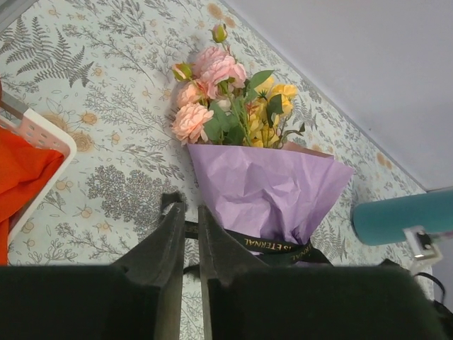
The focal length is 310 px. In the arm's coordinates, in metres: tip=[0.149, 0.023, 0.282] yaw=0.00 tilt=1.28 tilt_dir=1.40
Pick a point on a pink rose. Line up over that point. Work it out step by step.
Pink rose: pixel (195, 115)
Spot straight below the gripper: (82, 257)
Offset right in the image ≈ 0.121 m
Offset up in the image ≈ 0.206 m
Image right, in the arm's axes = (cos(yaw), sin(yaw)) = (cos(0.00), sin(0.00)) = (1.000, 0.000)
Image up, in the arm's axes = (-sin(yaw), cos(yaw)) = (0.000, 1.000)
Move = offset right · image right + offset up · image up = 0.121 · (1.000, 0.000) + 0.206 · (0.000, 1.000) = (0.121, 0.206) m
New position = tip + move = (0.149, 0.023) + (0.121, 0.206) = (0.270, 0.229) m
Distance to move = √(0.121² + 0.206²) = 0.239 m
Lined up already (within 0.02 m)? 0.239 ≥ 0.02, so no
